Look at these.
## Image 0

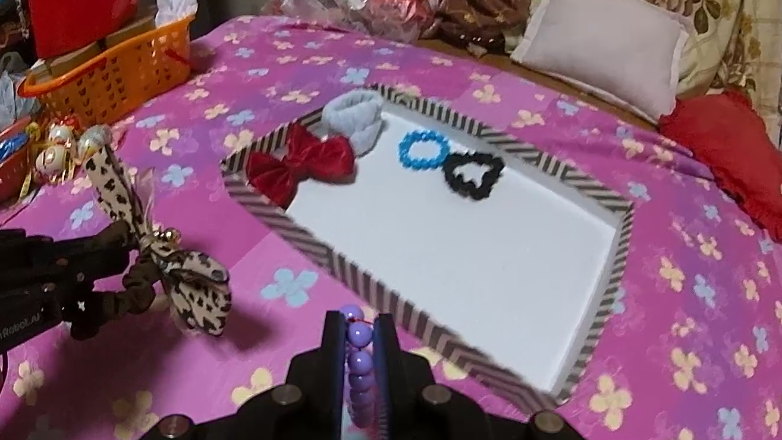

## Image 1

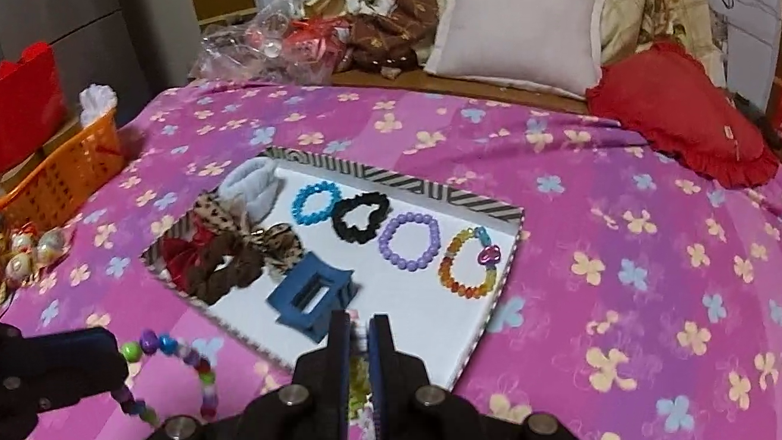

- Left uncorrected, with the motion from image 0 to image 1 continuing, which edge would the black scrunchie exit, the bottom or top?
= bottom
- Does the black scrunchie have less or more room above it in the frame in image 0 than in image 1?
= less
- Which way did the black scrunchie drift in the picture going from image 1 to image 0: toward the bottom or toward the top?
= toward the top
